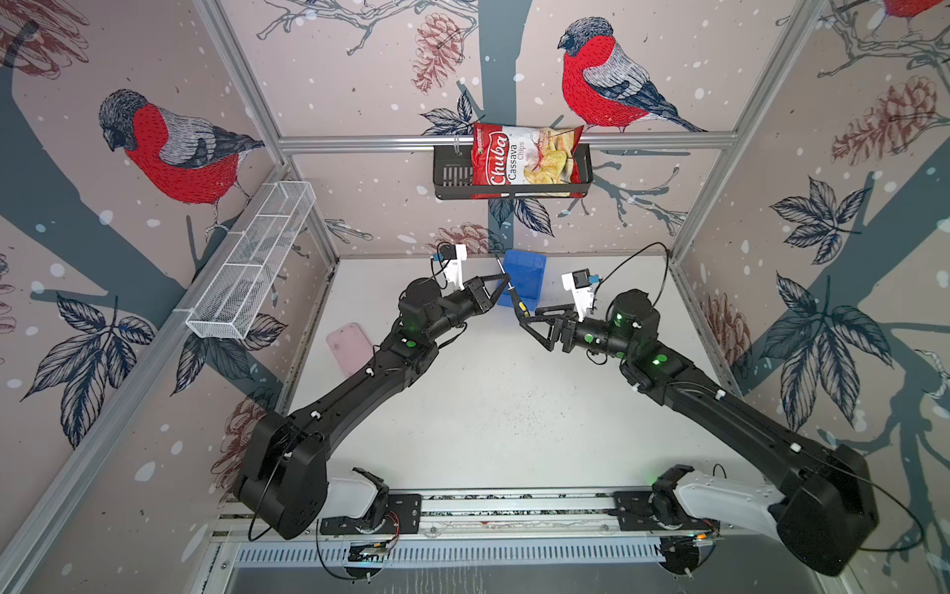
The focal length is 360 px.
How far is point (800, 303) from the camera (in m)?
0.772
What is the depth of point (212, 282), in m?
0.690
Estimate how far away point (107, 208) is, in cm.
54.5
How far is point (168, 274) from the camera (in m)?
0.647
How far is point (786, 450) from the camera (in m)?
0.435
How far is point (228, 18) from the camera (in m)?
0.747
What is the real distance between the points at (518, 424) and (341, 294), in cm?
68.6
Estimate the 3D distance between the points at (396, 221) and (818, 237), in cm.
106.2
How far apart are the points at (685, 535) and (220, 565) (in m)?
0.915
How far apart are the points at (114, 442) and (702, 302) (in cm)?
136.8
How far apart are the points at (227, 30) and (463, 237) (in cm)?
75.9
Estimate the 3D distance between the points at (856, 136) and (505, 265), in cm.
81.6
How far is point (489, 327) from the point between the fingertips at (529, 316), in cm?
9.0
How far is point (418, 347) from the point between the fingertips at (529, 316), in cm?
23.0
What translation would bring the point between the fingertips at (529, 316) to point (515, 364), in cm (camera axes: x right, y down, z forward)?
-0.7, 15.2, 25.4
